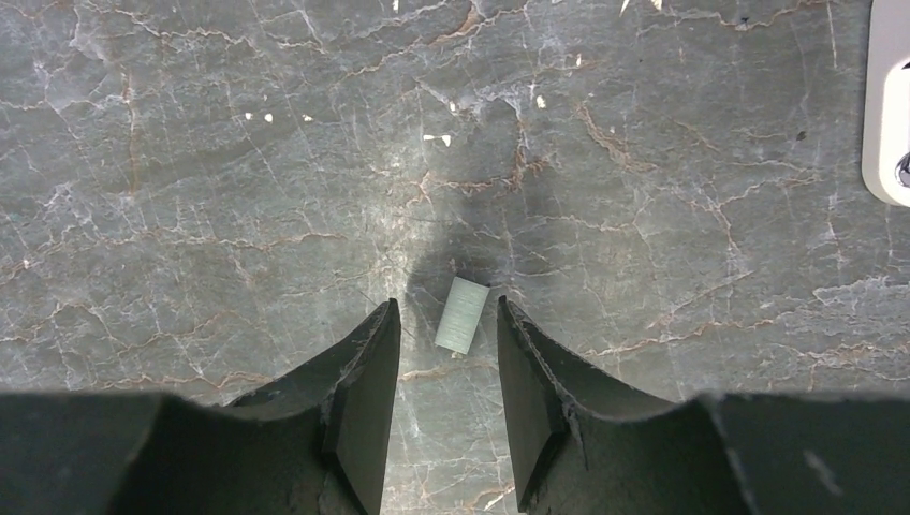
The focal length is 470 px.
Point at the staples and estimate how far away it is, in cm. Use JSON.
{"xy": [461, 314], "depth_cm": 15.6}
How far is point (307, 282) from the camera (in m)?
0.168
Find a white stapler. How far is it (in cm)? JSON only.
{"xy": [884, 97], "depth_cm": 12.2}
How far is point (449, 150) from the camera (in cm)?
15.0
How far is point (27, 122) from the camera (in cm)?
16.8
